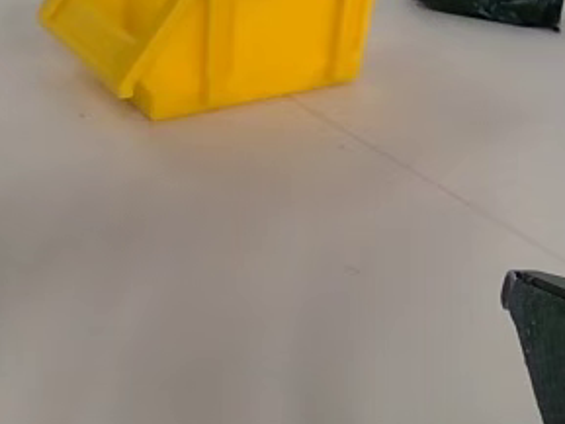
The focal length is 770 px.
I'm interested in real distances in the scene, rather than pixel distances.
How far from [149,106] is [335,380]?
0.669ft

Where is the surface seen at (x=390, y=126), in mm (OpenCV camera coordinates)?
(61, -50, 462)

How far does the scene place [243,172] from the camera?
39.3 centimetres

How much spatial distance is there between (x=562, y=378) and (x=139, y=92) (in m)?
0.35

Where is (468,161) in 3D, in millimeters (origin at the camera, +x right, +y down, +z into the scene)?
(100, -28, 436)

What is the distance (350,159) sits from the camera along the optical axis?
420mm

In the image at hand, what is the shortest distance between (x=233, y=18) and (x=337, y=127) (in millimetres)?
87

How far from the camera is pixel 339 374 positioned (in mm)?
278

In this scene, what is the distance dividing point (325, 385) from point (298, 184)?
0.459 feet

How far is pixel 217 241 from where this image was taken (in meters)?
0.34

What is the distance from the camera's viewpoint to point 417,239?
363 millimetres

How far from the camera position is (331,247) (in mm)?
347

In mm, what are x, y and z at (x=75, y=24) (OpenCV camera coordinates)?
(-120, -109, 441)

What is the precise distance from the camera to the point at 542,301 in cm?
9.8

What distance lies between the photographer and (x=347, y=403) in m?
0.27

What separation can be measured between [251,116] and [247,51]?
0.04 m

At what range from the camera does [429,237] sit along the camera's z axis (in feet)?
1.19
